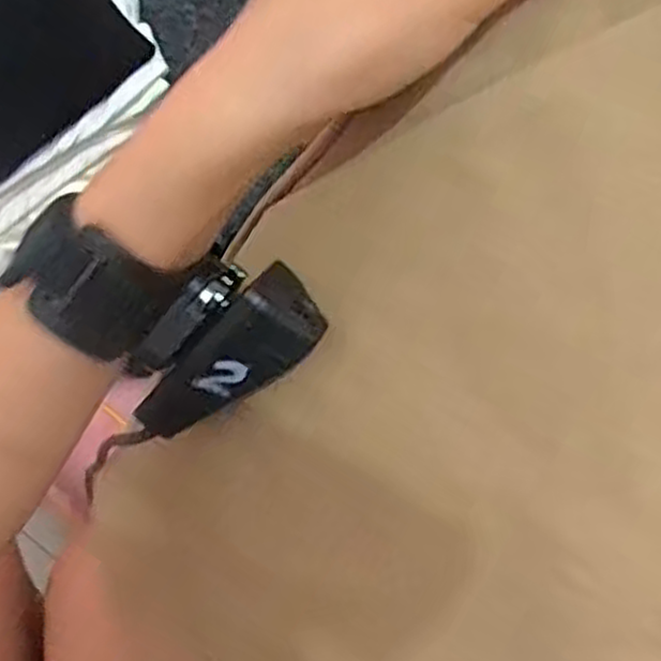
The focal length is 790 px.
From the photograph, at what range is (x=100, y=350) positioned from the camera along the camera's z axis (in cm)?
24.1

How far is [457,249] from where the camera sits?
0.781ft

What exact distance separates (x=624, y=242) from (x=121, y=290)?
5.75 inches

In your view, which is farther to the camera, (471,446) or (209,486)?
(209,486)

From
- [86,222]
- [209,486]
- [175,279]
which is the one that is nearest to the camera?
[86,222]

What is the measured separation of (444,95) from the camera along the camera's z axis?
0.805 feet

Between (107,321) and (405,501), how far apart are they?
11.4 cm

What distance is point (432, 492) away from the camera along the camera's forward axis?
26.1cm

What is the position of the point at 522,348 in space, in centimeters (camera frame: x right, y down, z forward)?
(5.6, 0.5, 24.3)

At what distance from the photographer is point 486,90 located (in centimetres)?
23.9

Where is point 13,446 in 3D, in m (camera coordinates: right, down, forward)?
(-0.101, 0.037, 0.241)

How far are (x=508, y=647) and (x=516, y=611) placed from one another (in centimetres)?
1.3

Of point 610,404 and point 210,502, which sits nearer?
point 610,404

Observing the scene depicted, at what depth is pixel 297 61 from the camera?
0.20 meters

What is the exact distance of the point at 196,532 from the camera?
31.5 centimetres

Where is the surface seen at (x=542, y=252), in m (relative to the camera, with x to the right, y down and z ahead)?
(0.060, -0.023, 0.235)

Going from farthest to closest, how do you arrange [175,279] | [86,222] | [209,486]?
[209,486] > [175,279] > [86,222]

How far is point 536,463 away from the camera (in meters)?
0.25

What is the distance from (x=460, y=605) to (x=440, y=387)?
73 mm

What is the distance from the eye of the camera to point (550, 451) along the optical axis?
0.812 feet

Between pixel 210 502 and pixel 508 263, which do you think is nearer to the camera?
pixel 508 263

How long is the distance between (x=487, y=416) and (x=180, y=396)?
0.10m

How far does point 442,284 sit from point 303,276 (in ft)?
0.16
